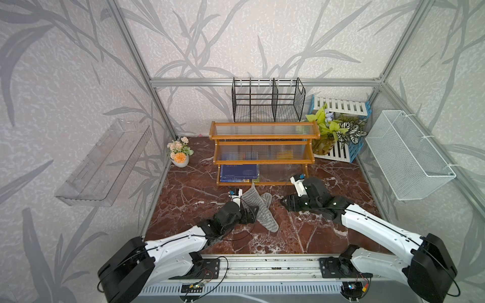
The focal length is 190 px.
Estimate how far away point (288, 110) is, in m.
1.100
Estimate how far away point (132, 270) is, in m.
0.413
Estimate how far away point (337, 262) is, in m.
0.753
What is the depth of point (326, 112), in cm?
93.7
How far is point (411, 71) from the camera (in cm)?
80.4
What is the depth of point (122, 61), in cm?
79.9
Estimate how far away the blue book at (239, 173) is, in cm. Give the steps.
Real span ≈ 21.6 cm
Edges: (219, 173), (259, 173)
Span in pixels = 259 − 219 = 40 px
Distance = focal length × real span ÷ span in pixels = 190 × 21.6 ÷ 40 = 102.6 cm
